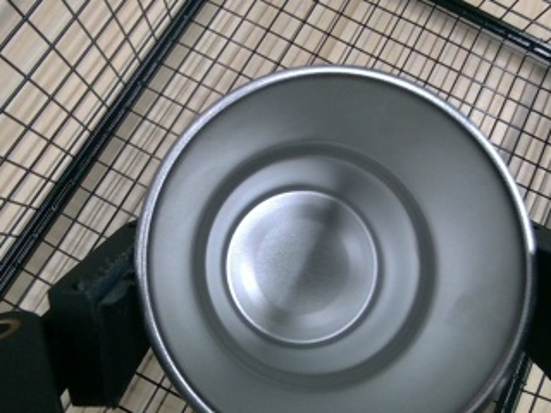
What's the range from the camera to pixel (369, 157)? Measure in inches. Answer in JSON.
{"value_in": 3.7}
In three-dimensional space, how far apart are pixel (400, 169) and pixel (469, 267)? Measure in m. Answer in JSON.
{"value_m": 0.027}
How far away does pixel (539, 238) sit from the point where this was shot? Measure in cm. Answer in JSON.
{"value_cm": 6.7}
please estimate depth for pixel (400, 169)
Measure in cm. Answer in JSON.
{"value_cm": 8.9}
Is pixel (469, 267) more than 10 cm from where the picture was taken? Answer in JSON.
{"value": false}
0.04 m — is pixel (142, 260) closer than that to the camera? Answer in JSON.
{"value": false}
